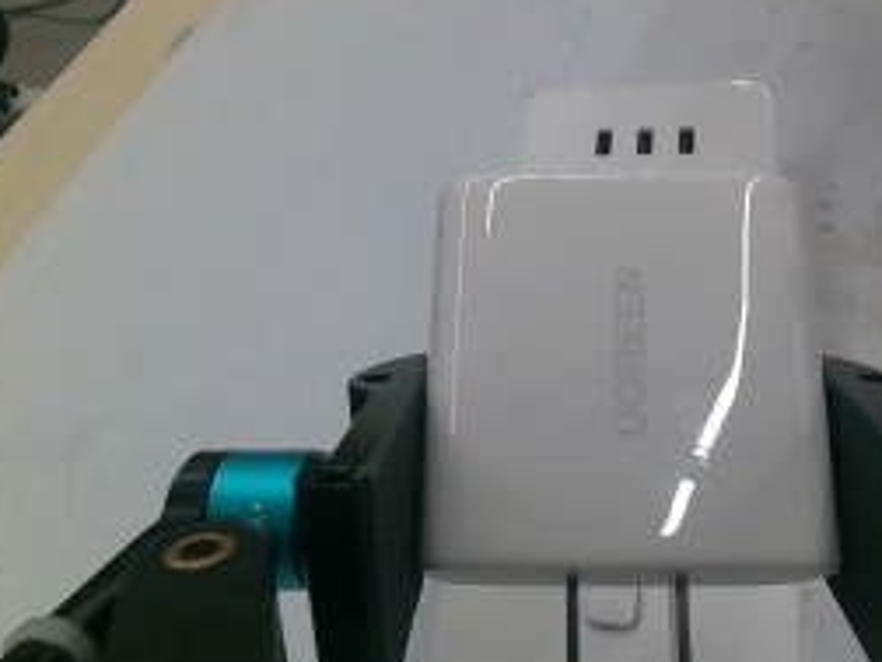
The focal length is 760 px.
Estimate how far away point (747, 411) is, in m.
0.092
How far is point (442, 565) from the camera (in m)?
0.092
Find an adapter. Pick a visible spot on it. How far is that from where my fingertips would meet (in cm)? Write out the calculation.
Where the fingertips would meet: pixel (614, 456), depth ≈ 11.4 cm
Adapter: pixel (628, 418), depth ≈ 9.3 cm
Forward = object depth - fingertip depth = 9.3 - 11.4 = -2.1 cm
Right of the fingertips ≈ 0.0 cm
Down from the fingertips ≈ -0.6 cm
Distance = √(forward² + right² + down²) = √((-2.1)² + 0.0² + (-0.6)²) = 2.2 cm
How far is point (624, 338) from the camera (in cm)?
9.5
